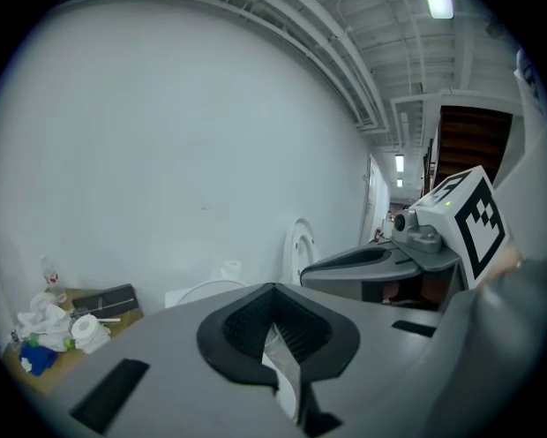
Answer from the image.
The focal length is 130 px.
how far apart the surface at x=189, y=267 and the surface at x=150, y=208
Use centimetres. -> 34.9
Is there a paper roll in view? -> Yes.
